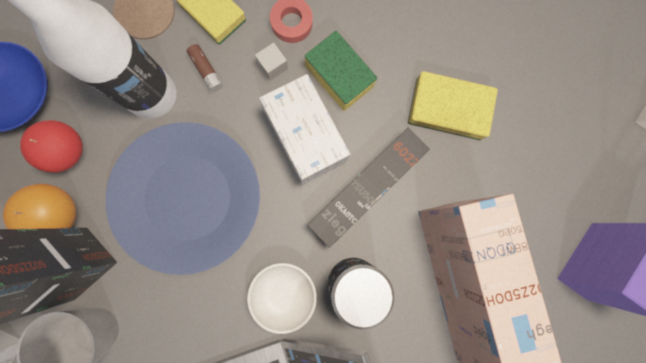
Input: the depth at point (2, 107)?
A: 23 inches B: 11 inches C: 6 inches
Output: A
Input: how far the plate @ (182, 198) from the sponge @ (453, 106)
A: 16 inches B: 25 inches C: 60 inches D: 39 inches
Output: A
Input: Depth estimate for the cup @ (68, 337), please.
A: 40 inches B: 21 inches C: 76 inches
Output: B
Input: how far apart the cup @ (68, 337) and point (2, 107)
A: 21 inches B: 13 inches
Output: B
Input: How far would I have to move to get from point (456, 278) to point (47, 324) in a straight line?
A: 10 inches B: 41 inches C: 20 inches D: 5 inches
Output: C
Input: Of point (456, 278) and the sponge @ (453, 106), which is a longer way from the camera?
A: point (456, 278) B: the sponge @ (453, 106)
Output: B
